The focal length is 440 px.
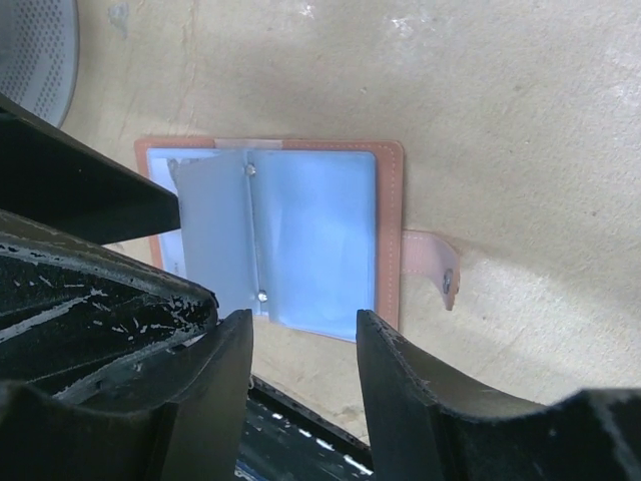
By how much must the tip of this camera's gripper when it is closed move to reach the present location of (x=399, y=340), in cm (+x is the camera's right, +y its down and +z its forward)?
(2.6, -0.3, -3.7)

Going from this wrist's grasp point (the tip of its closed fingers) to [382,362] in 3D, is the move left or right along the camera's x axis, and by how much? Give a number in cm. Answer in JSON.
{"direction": "right", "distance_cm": 2.0}

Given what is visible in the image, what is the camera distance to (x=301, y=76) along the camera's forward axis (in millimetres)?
202

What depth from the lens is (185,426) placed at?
2.51 inches

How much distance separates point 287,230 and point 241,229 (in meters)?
0.03

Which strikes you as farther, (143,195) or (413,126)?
(413,126)

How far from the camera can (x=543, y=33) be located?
159 millimetres

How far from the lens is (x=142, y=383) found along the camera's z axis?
0.08 m

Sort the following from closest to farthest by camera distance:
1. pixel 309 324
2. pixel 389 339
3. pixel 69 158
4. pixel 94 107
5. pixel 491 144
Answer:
1. pixel 389 339
2. pixel 69 158
3. pixel 491 144
4. pixel 309 324
5. pixel 94 107

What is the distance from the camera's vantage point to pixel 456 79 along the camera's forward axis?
0.17 meters

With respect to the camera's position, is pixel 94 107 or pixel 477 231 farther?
pixel 94 107

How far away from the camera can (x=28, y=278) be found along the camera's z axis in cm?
9.3

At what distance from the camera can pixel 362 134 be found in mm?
199

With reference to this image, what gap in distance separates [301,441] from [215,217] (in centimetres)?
15.4

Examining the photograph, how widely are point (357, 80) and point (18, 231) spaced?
0.15 metres

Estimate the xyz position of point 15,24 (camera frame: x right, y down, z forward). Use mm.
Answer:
(-192, -136, 266)

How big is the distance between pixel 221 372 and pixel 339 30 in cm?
15.6

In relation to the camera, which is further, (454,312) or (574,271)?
(454,312)

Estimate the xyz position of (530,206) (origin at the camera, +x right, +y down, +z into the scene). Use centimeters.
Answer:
(8.5, -1.4, 17.8)

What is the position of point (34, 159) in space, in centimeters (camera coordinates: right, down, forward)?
(-9.6, -2.7, 14.3)

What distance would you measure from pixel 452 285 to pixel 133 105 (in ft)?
0.66

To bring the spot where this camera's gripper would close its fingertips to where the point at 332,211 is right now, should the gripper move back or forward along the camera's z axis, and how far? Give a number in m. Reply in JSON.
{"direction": "forward", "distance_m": 0.062}

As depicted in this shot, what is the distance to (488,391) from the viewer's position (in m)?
0.08

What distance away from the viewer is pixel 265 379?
27.3 cm

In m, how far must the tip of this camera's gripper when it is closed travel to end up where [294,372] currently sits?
0.12

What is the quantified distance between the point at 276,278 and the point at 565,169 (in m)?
0.14

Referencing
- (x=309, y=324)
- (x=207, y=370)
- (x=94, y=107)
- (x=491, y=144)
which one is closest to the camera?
(x=207, y=370)
